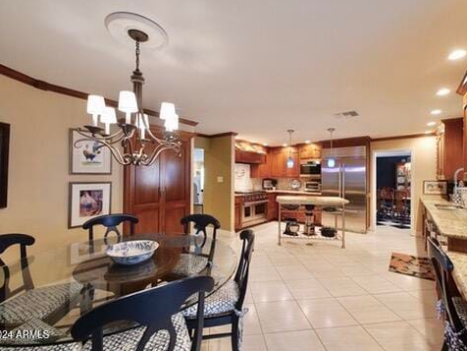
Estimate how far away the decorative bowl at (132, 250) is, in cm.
187.4
